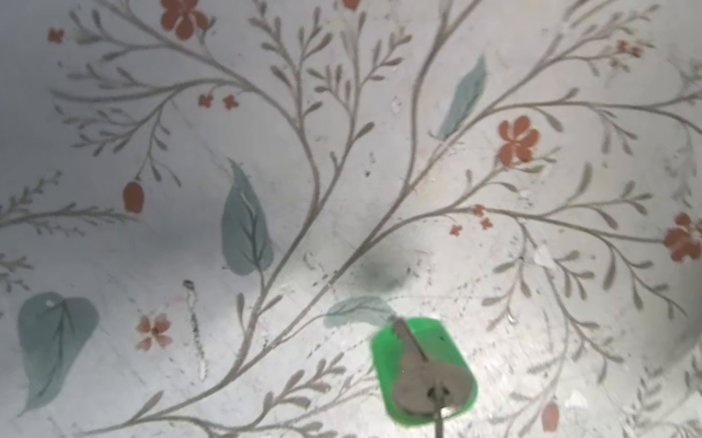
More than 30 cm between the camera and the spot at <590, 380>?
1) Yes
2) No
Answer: 2
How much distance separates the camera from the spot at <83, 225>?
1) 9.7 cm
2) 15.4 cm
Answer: 2
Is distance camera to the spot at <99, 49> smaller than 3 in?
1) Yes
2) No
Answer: 2
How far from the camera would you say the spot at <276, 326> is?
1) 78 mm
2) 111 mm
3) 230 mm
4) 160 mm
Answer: 4
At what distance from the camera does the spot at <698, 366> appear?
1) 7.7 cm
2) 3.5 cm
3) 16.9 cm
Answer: 3
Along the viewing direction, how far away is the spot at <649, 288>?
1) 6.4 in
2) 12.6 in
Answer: 1
